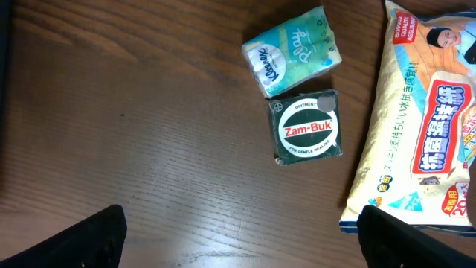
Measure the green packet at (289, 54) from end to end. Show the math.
Physical size: about 7.6 cm
Edge pixels: (252, 72), (333, 34)
Size in the image = sqrt((333 - 252)^2 + (72 - 34)^2) = 89 px
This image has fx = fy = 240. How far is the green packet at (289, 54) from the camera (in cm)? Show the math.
Distance from the camera = focal length * physical size / size in the image = 240 * 7.6 / 89 = 20.5 cm
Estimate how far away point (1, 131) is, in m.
0.239
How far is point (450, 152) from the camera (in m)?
0.218
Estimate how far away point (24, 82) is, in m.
0.231
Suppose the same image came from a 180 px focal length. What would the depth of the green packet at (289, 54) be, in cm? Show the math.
Distance from the camera = focal length * physical size / size in the image = 180 * 7.6 / 89 = 15.4 cm
